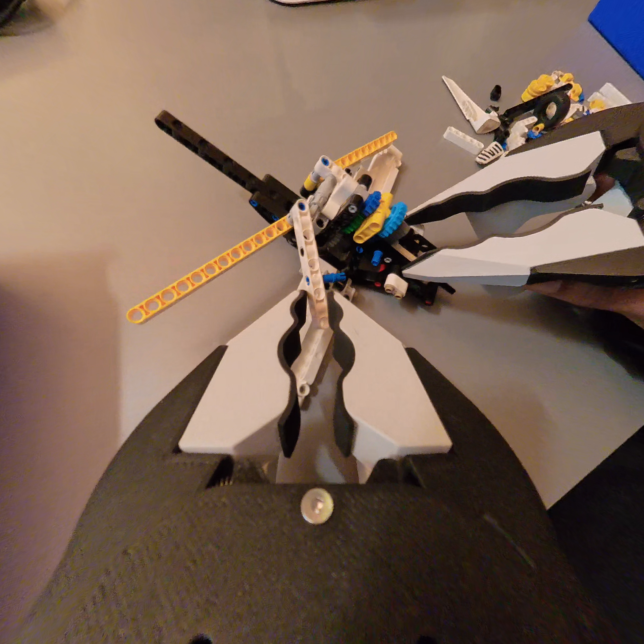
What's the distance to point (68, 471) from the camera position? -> Approximately 14.0 centimetres.
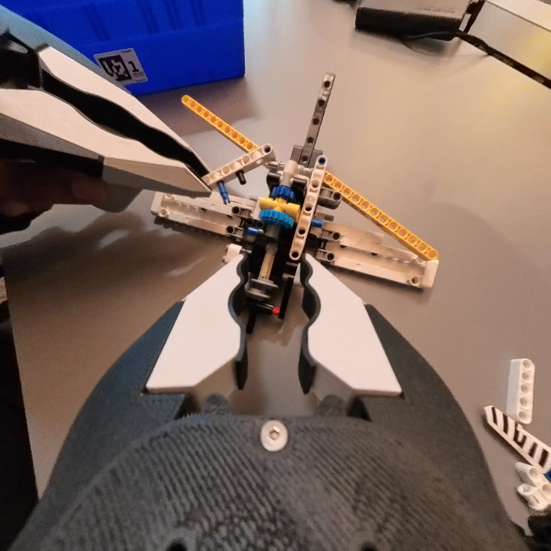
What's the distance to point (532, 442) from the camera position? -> Approximately 13.3 centimetres.
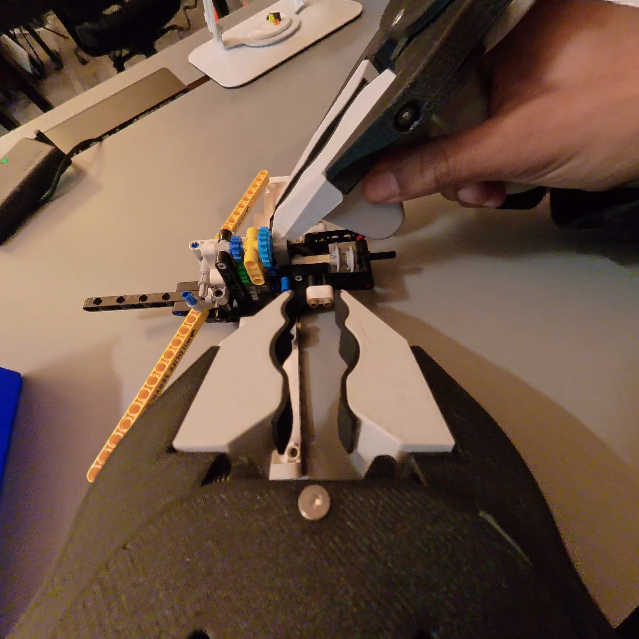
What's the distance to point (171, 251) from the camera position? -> Approximately 24.0 centimetres.
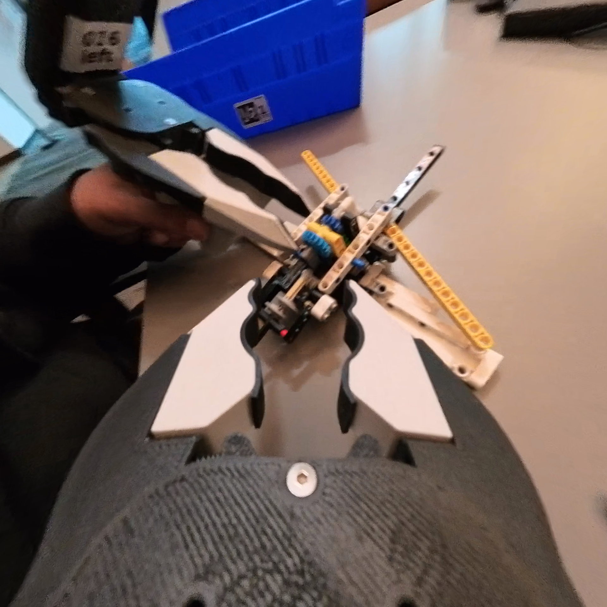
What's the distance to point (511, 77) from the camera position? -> Approximately 27.2 centimetres.
